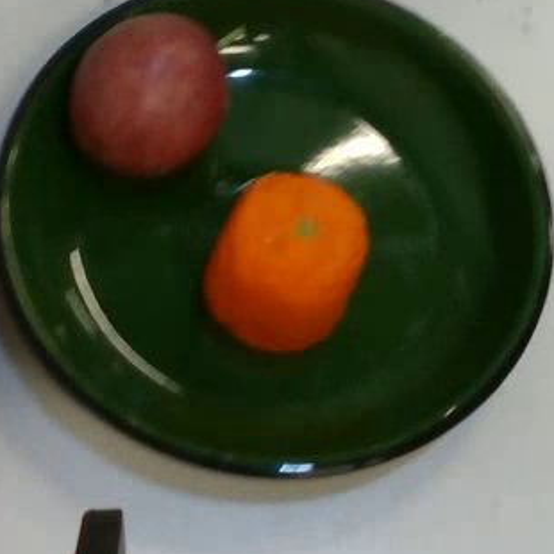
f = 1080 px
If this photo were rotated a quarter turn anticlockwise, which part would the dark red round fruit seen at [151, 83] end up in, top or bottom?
Bottom
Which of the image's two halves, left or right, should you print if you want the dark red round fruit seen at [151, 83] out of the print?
Right
